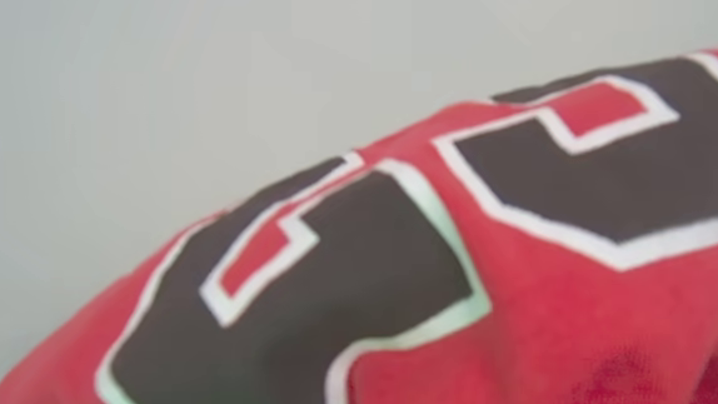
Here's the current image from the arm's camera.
Operator: What depth would a depth sensor at the camera report for pixel (338,43) in inches? No need to be exact.
Robot: 20
Operator: What depth would a depth sensor at the camera report for pixel (51,174) in inches? No need to be exact.
Robot: 22
Operator: Estimate the distance that separates pixel (323,99) and pixel (133,78). Measure in inches. No need to be exact.
Robot: 6
Operator: depth from camera for pixel (500,46)
Measure in inches. No need to be exact.
Robot: 21
Operator: Does pixel (323,99) sit beyond the 10in mark from the camera?
Robot: yes
